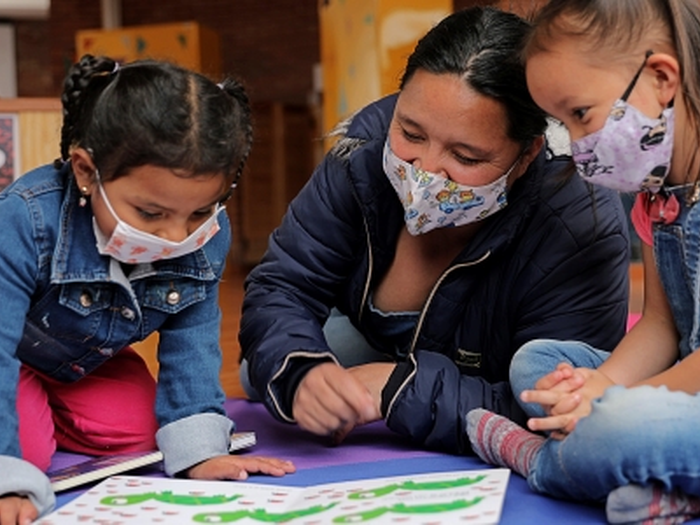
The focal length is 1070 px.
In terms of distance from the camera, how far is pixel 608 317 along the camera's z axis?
1.56 metres

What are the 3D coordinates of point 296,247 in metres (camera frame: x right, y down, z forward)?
(-0.08, -0.02, 1.66)

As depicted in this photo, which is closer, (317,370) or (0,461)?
(0,461)

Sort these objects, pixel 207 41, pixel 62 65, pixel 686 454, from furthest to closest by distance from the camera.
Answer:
pixel 62 65 > pixel 207 41 > pixel 686 454

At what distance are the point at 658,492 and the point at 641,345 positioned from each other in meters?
0.28

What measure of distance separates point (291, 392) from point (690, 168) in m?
0.61

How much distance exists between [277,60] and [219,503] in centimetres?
697

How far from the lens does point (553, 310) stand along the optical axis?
1549 mm

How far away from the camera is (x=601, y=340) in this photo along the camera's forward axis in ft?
5.11

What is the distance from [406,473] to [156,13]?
7.23 metres

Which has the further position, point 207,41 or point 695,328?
point 207,41

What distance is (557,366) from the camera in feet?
4.26

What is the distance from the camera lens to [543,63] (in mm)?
1231

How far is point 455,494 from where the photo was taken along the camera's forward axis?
43.8 inches

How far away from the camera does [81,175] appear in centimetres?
131

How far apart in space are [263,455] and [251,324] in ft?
0.64

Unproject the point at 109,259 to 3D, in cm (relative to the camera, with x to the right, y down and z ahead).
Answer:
(-31, 0, 137)

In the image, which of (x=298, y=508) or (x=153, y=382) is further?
(x=153, y=382)

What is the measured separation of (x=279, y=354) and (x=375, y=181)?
30 centimetres

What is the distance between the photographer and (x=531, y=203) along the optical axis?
5.08ft

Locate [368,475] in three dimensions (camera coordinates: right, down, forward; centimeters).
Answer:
(2, 27, 137)

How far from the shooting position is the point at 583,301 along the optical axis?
1.55 metres

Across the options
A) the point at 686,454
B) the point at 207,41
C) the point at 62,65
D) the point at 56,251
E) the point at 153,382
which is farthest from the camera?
the point at 62,65
